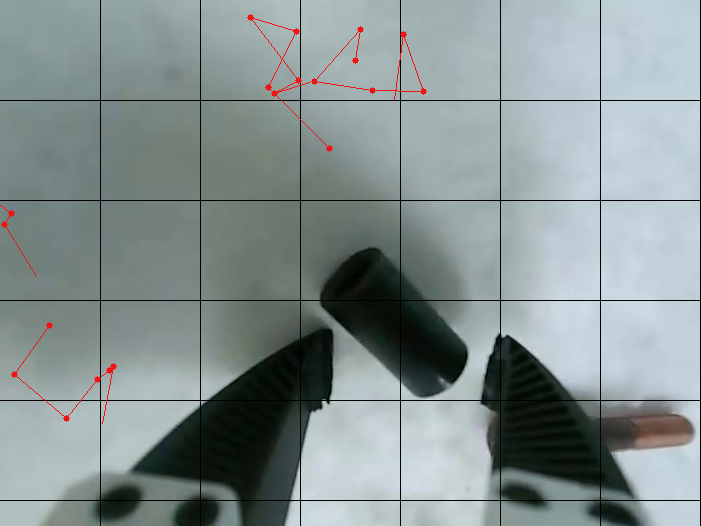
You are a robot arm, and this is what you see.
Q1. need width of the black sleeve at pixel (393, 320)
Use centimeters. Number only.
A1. 2.0

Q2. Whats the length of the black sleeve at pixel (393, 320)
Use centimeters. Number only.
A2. 4.3

